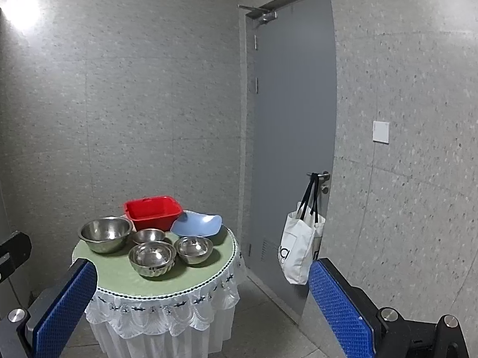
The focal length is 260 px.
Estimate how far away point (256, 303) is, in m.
1.763
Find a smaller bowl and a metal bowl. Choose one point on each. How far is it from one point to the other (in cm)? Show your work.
Smaller bowl: at (149, 234), depth: about 89.6 cm
Metal bowl: at (101, 242), depth: about 78.3 cm
Offset in the image plane: about 14.3 cm
Depth offset = 89.6 - 78.3 = 11.3 cm
Straight-line distance = sqrt(offset in the image plane^2 + depth offset^2) = sqrt(14.3^2 + 11.3^2) = 18.2 cm
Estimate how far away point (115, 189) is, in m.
1.670
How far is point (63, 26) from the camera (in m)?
1.217
